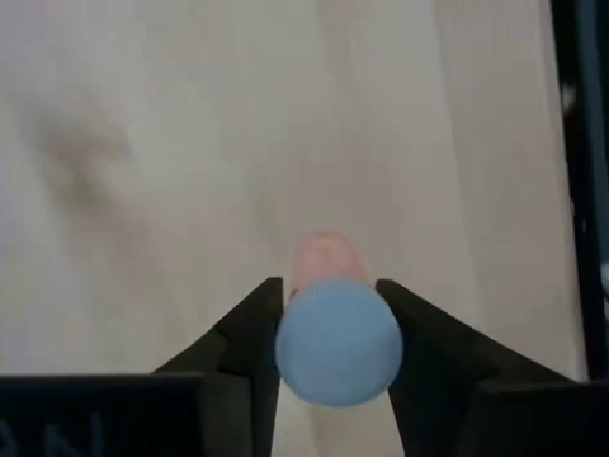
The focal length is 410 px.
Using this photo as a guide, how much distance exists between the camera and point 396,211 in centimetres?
18.8

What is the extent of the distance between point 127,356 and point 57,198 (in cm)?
8.0

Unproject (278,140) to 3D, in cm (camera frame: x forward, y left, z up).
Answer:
(18.1, 1.2, 3.9)

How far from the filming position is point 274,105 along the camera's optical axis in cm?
17.8

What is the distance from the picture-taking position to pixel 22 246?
0.597 feet

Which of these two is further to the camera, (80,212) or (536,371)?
(80,212)

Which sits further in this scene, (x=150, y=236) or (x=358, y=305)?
(x=150, y=236)

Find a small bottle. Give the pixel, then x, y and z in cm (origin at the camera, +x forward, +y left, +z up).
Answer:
(330, 298), at (7.9, -0.5, -1.3)

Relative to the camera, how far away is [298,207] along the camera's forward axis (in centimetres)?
18.5

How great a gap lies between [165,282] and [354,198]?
0.311ft

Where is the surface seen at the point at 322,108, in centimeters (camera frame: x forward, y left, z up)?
(18.0, -0.8, 5.2)

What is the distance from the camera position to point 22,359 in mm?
190

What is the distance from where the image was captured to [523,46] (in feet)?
0.59

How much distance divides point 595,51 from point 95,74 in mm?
215

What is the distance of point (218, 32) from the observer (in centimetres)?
17.3

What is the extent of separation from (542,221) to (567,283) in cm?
3.4

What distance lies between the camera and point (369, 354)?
0.255 ft
